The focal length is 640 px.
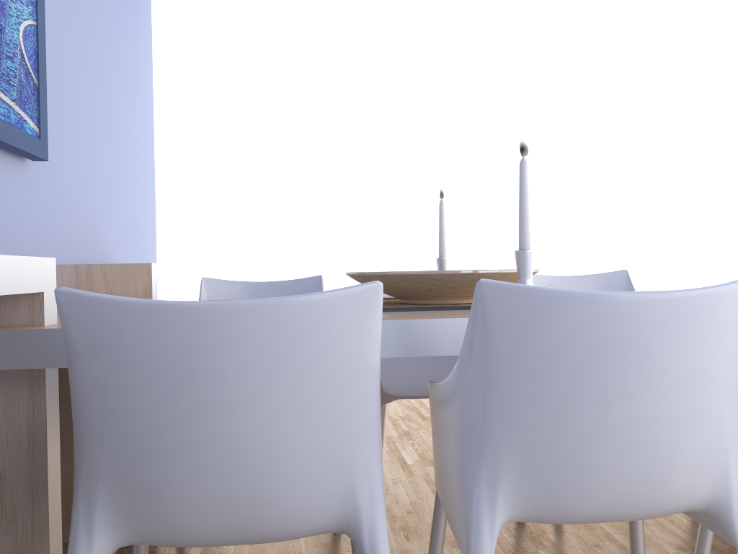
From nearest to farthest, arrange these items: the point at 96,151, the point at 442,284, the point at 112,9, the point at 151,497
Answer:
the point at 151,497, the point at 442,284, the point at 96,151, the point at 112,9

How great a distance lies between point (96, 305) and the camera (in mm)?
824

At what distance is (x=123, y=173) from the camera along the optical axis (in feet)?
10.9

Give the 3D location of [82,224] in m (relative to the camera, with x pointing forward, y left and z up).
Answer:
(2.69, 1.21, 0.22)

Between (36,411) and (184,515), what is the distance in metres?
0.43

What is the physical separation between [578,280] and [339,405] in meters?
1.85

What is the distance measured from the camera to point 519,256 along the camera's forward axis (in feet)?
4.20

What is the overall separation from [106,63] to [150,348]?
8.85 feet

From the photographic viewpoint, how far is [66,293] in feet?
2.75

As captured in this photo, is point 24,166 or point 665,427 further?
point 24,166

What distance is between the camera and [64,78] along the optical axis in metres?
2.52

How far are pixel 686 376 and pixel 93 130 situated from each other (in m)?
2.70

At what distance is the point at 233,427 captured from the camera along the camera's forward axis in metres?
0.84

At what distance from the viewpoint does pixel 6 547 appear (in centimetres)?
113

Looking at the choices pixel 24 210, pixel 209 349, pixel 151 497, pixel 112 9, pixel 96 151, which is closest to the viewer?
pixel 209 349

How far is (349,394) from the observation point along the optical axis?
892 mm

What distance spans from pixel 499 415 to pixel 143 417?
0.50 m

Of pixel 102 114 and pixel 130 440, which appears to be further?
pixel 102 114

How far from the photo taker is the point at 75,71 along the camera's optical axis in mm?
2641

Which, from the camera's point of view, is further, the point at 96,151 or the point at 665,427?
the point at 96,151

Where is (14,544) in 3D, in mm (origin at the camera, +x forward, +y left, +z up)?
(1128, 627, -471)

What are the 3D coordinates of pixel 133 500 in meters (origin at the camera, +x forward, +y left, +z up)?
(0.88, 0.32, -0.31)

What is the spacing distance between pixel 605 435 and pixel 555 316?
190mm
